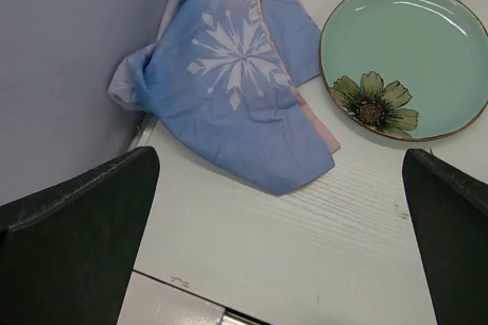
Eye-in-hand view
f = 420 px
The side of the gripper that the pale green round flowered plate located at (407, 58) is on is the right.
Moving straight along its axis, the tool tip reaches the level of the pale green round flowered plate located at (407, 58) after 26.6 cm.
